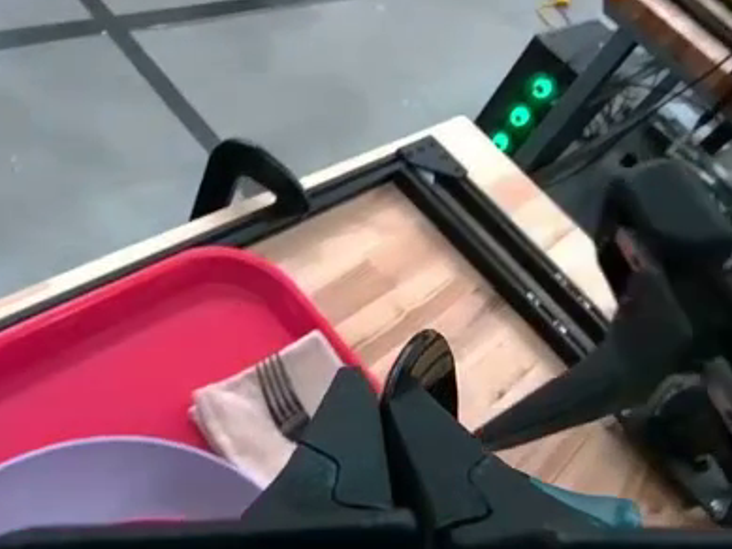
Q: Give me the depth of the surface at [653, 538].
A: 3.6 centimeters
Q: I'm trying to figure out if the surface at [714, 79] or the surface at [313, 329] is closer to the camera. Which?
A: The surface at [313, 329]
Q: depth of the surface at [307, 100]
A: 206.8 centimeters
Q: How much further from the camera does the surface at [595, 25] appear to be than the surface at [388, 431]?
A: 203.4 centimeters
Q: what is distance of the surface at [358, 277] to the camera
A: 54.1 centimeters
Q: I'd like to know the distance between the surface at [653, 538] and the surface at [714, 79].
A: 152.5 centimeters
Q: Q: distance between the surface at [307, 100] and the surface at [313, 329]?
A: 172.5 centimeters
